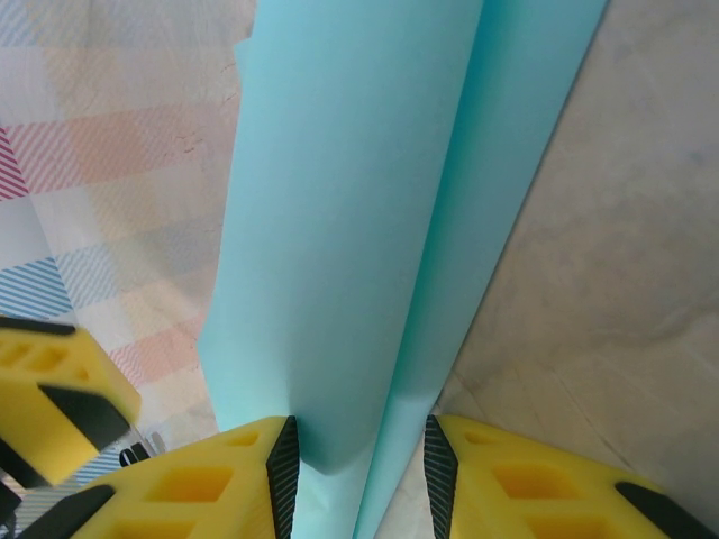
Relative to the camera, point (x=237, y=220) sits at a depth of 3.4 inches.
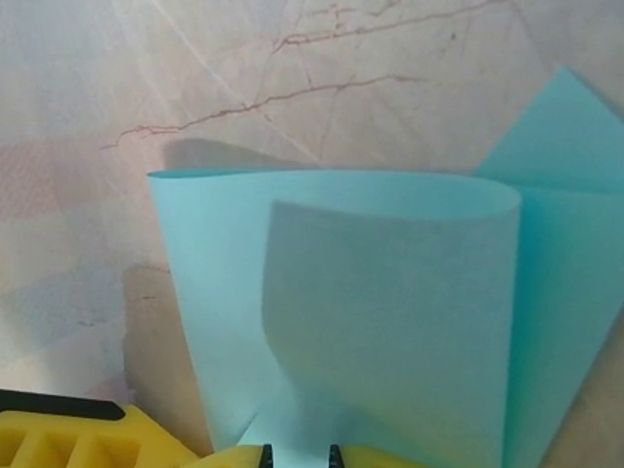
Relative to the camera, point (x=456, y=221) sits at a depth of 2.5 inches.
